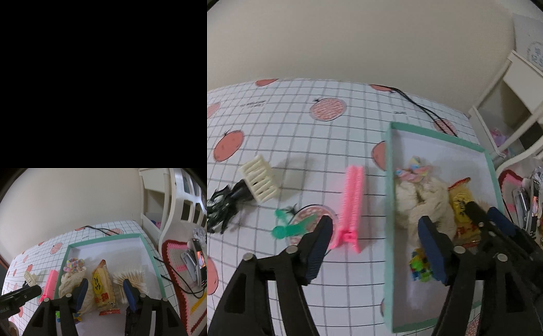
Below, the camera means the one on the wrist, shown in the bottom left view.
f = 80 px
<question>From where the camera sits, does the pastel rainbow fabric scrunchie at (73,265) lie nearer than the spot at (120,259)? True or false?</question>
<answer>True.</answer>
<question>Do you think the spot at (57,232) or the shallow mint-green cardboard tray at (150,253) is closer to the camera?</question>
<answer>The shallow mint-green cardboard tray at (150,253).</answer>
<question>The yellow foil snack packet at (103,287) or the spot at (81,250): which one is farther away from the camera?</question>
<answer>The spot at (81,250).</answer>
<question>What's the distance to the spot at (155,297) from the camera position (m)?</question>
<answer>0.126 meters.</answer>
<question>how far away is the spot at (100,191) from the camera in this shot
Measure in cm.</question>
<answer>28.4 centimeters.</answer>
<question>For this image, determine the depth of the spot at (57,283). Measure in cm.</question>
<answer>15.9 centimeters.</answer>
